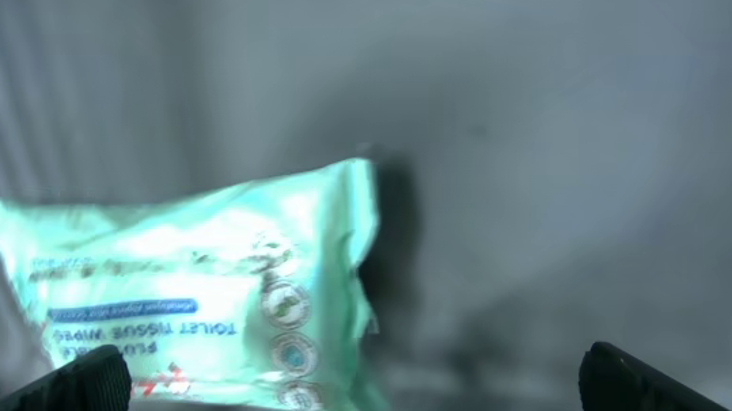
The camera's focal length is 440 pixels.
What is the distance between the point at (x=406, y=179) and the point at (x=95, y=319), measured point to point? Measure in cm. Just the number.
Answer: 10.3
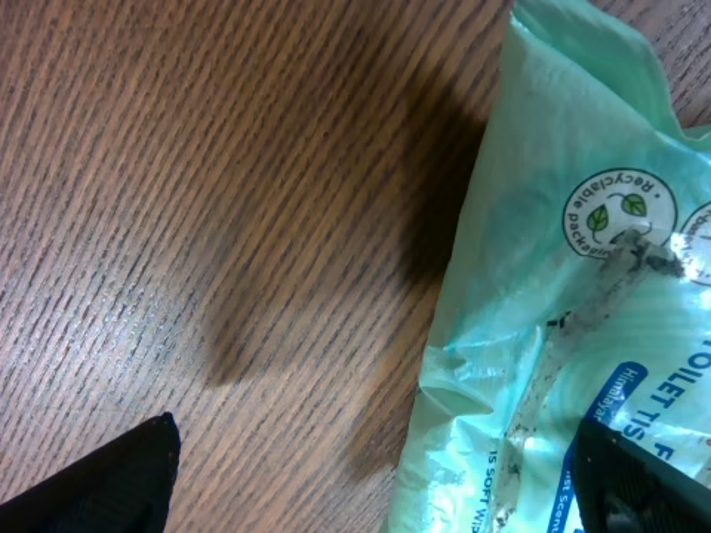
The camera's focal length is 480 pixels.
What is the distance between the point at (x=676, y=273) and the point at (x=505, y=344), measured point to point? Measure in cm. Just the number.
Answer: 3.3
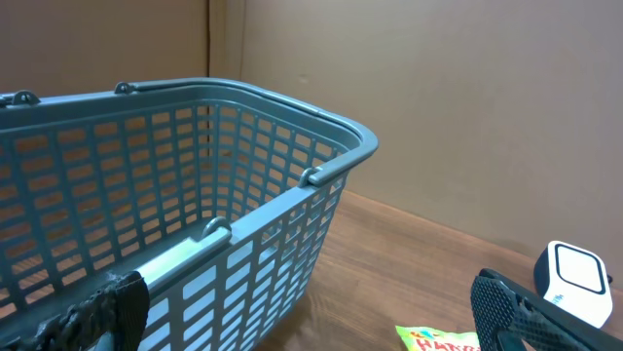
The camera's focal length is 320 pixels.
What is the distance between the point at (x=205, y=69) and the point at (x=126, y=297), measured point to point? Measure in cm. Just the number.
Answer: 70.8
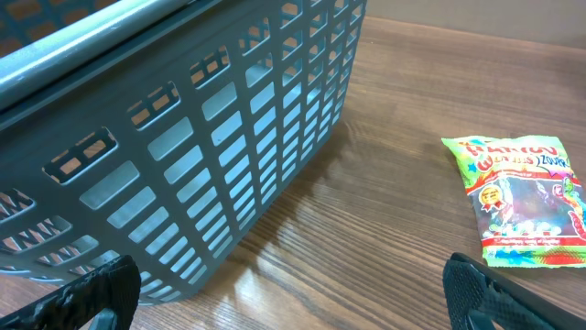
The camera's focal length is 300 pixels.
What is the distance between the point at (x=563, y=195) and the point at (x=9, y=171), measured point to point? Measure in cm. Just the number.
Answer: 45.1
